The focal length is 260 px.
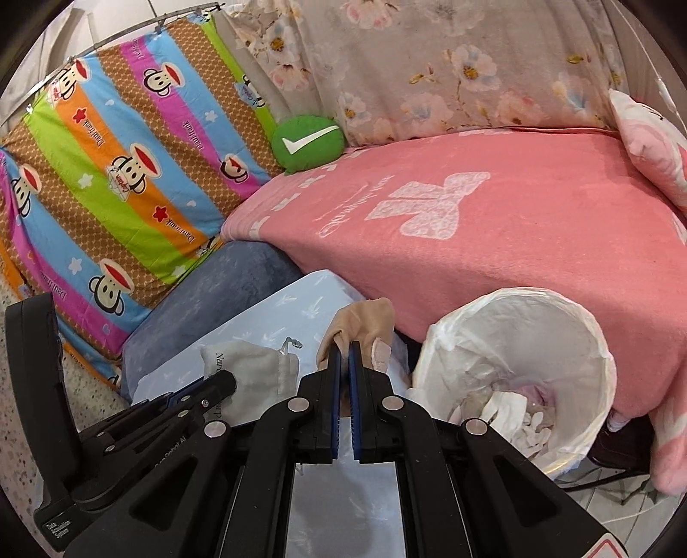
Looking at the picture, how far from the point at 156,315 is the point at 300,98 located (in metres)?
1.169

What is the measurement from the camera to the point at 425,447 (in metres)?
0.061

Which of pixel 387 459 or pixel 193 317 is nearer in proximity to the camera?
pixel 387 459

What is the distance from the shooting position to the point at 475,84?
591mm

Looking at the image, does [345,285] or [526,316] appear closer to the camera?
[526,316]

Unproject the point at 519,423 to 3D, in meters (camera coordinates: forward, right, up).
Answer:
(0.295, 0.260, -0.200)

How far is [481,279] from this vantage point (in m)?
0.350

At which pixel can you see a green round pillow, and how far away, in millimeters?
(307, 144), 1109 millimeters

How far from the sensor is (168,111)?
71.0cm

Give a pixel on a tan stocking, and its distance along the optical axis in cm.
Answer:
(365, 320), 14.0 cm

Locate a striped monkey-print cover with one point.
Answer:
(120, 172)

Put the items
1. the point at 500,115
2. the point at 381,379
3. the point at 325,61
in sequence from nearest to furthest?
the point at 381,379 < the point at 500,115 < the point at 325,61

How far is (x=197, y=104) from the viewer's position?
0.799m

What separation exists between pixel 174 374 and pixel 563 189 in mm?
928

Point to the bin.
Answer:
[576,339]

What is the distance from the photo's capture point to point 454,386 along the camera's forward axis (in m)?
0.373

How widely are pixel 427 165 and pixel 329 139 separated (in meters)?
0.659

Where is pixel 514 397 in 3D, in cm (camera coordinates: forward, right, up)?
(33.9, 27.2, -17.5)

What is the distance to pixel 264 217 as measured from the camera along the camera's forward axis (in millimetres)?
871

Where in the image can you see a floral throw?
(451,65)

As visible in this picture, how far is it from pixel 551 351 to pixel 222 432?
421 mm

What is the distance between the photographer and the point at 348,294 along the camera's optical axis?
0.485 metres
